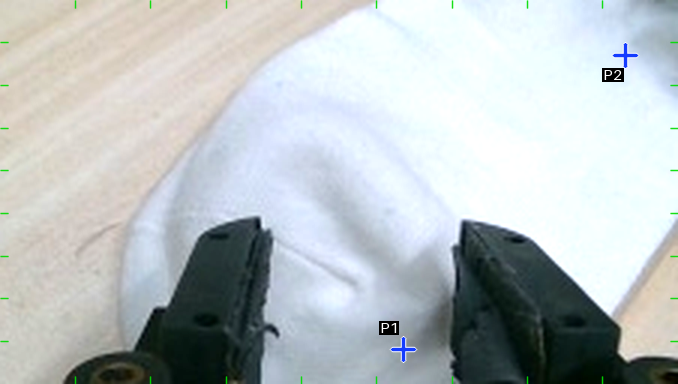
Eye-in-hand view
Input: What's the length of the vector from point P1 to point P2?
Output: 111mm
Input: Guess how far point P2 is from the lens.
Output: 170mm
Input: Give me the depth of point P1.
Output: 98mm
